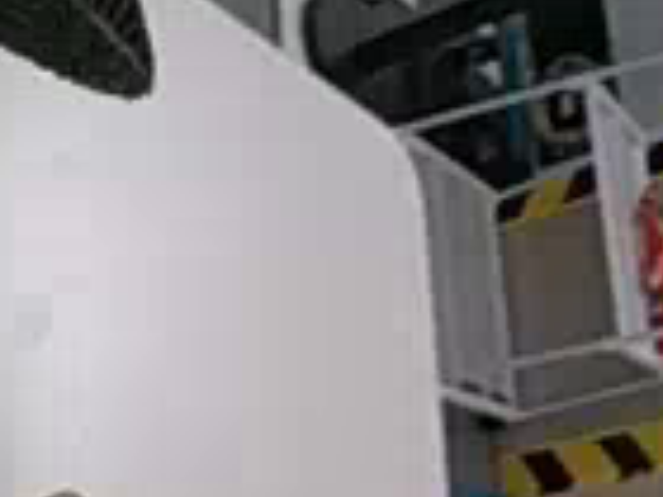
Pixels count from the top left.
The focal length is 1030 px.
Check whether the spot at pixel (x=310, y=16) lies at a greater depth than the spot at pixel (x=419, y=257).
yes
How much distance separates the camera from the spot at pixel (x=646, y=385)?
The camera is 2.01m from the spot at pixel (x=646, y=385).
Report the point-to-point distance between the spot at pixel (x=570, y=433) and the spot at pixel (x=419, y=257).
1.68m or so.
